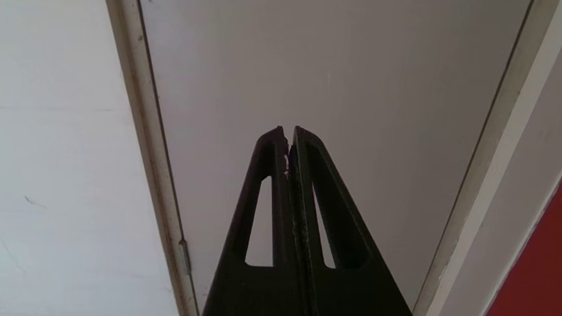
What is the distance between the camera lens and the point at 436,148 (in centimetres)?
70.6

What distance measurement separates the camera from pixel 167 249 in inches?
33.59

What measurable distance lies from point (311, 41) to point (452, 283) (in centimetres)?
58.5

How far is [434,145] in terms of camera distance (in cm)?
70.3

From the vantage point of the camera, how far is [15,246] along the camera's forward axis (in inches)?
33.60

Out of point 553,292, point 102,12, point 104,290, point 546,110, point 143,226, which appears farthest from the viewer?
point 104,290

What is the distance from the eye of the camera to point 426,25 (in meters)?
0.578

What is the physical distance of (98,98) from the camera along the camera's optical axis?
2.045 ft

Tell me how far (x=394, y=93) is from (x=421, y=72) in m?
0.047

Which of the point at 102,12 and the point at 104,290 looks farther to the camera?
the point at 104,290

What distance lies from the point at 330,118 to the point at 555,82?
0.988 feet

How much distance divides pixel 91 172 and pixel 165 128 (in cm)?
16.0

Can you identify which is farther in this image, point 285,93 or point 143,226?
point 143,226

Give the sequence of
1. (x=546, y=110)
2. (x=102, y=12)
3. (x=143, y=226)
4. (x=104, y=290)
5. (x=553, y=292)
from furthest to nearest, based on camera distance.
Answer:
(x=104, y=290), (x=143, y=226), (x=553, y=292), (x=546, y=110), (x=102, y=12)

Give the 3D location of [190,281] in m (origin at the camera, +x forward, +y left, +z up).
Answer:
(0.959, 0.207, -0.282)

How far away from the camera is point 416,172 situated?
2.425 ft

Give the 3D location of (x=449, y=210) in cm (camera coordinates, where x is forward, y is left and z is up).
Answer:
(79.4, -30.5, -9.6)

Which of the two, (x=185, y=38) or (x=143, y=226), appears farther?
(x=143, y=226)

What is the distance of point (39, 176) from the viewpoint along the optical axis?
2.386 feet

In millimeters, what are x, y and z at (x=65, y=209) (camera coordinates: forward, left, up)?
(779, 409, -99)

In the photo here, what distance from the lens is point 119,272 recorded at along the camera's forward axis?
89.5cm

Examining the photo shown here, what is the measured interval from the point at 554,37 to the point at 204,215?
2.030ft

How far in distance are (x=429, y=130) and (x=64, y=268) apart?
790mm
